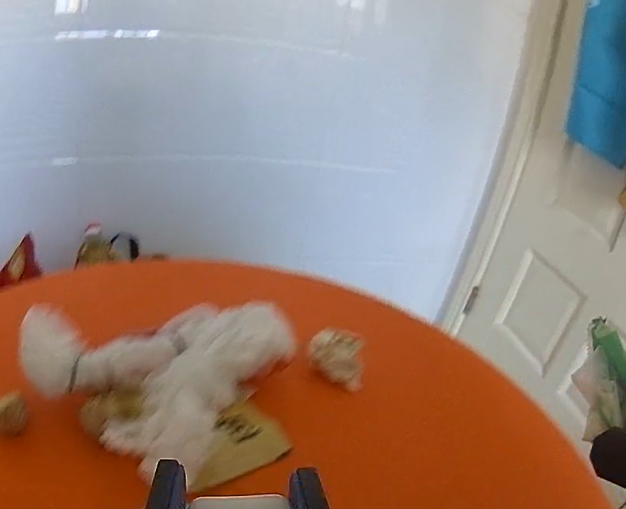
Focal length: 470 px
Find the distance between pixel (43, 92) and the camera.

~81.2 cm

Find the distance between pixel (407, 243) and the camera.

~132.9 cm

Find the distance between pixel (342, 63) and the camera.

~100.8 cm

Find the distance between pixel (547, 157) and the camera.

~128.6 cm

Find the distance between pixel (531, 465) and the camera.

~35.0 cm

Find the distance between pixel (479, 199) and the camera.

~133.4 cm

